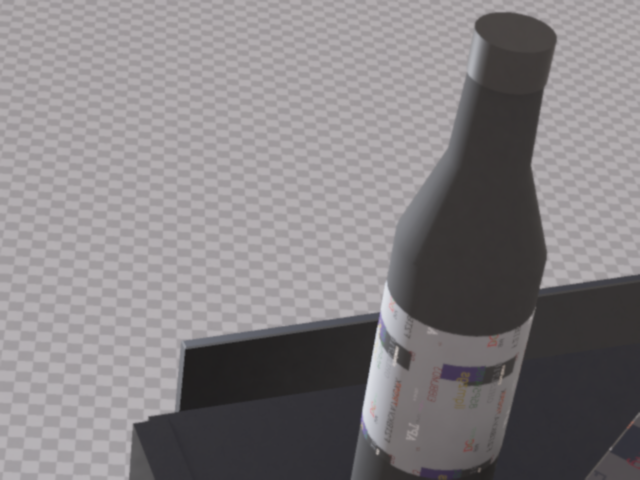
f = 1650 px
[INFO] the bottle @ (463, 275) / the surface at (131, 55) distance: 3.03 m.
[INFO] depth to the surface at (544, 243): 0.64 m.
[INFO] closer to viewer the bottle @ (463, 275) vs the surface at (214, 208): The bottle @ (463, 275).
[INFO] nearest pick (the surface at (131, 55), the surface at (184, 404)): The surface at (184, 404).
